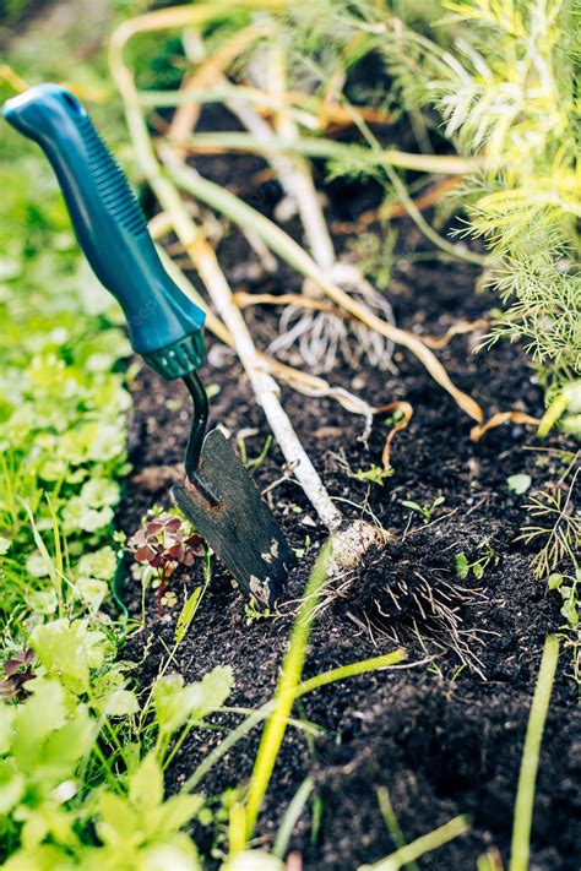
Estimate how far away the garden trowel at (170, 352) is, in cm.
60.2
